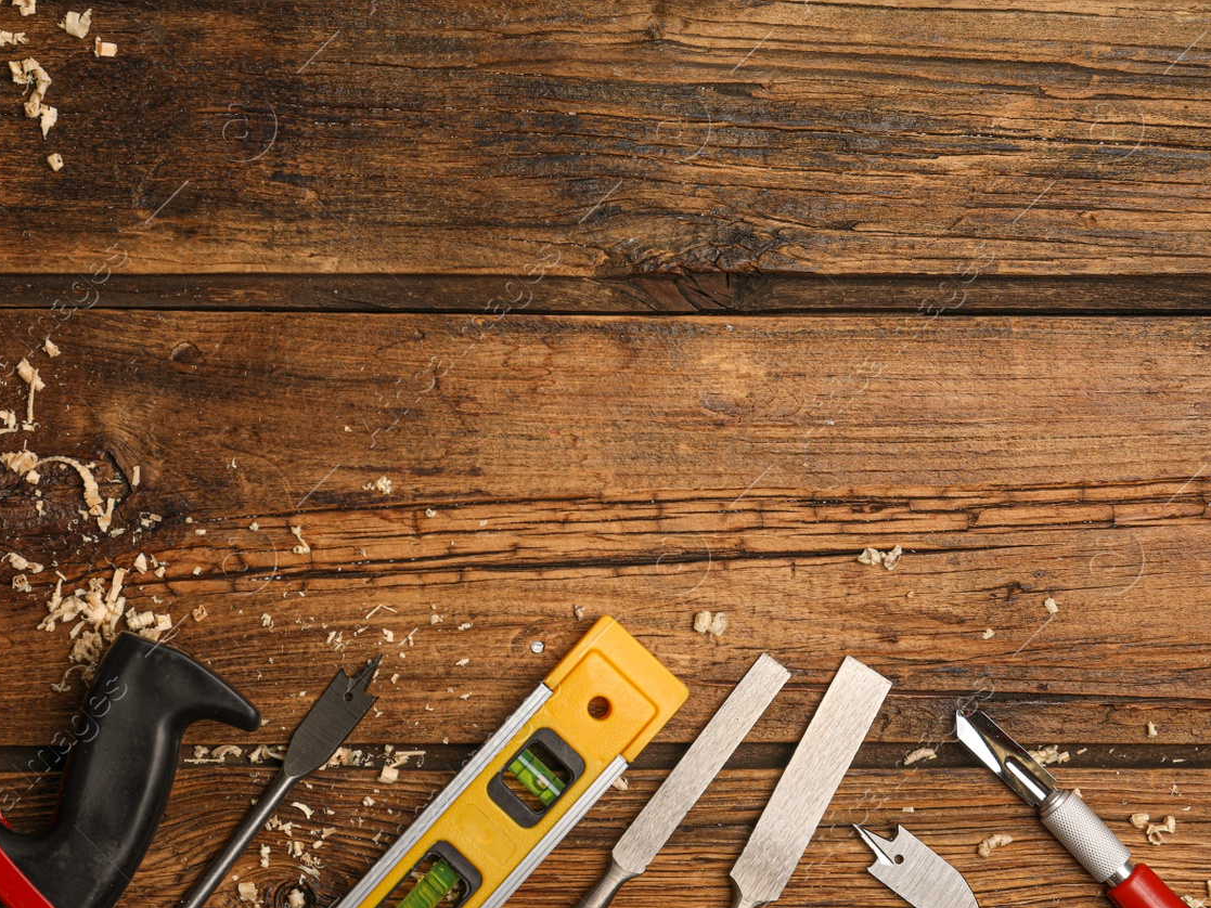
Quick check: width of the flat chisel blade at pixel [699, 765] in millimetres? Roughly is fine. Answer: Just about 14 millimeters.
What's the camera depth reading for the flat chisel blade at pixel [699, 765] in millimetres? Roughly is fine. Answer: Around 498 millimeters.
